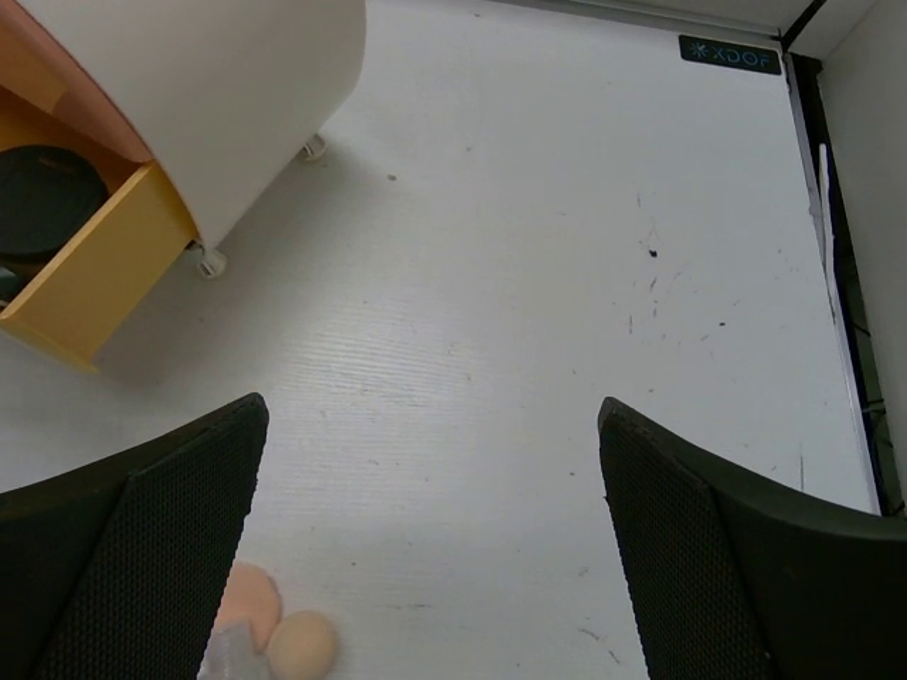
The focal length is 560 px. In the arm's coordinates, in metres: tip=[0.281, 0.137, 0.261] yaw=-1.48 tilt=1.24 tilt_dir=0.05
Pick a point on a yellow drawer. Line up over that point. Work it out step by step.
Yellow drawer: pixel (82, 293)
Spot straight below the gripper: (402, 495)
Gap right in the image ≈ -0.153 m
Gap up in the image ≈ 0.072 m
Image right, in the arm's axes = (cos(yaw), sin(yaw)) = (cos(-1.48), sin(-1.48)) = (0.091, -0.996)
Image up, in the arm's axes = (-sin(yaw), cos(yaw)) = (0.996, 0.091)
Move = gap right × image right + gap up × image up = -0.153 × (0.091, -0.996) + 0.072 × (0.996, 0.091) = (0.058, 0.159) m
Target = tip + move = (0.281, 0.137) + (0.058, 0.159) = (0.339, 0.296) m
Length of the move = √(0.058² + 0.159²) = 0.169 m
Lined up before the move (within 0.02 m)? 0.169 ≥ 0.02, so no
